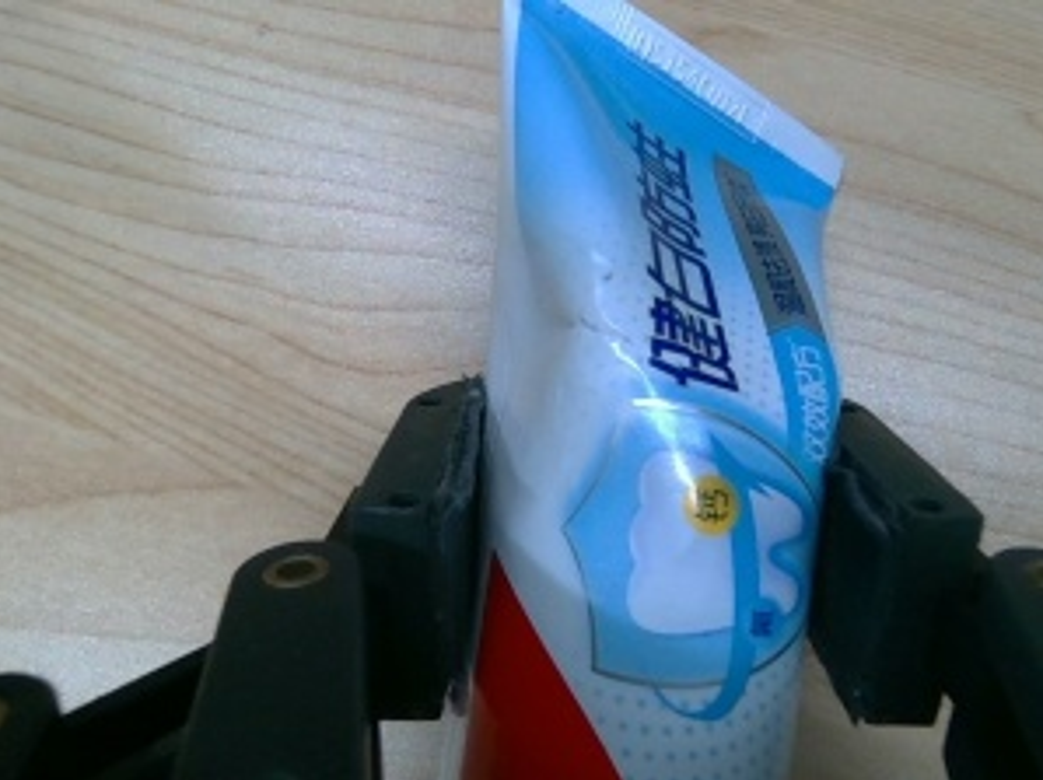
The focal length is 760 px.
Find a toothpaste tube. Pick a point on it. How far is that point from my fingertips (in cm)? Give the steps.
Where the fingertips would meet: pixel (625, 463), depth ~ 11.2 cm
Toothpaste tube: pixel (663, 362), depth ~ 6.8 cm
Ahead = object depth - fingertip depth = 6.8 - 11.2 = -4.4 cm
Right of the fingertips ~ 0.0 cm
Down from the fingertips ~ -1.2 cm
Distance = sqrt(ahead**2 + right**2 + down**2) = sqrt((-4.4)**2 + 0.0**2 + (-1.2)**2) = 4.6 cm
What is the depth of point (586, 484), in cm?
6.6
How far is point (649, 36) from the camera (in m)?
0.087
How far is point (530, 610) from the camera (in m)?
0.066
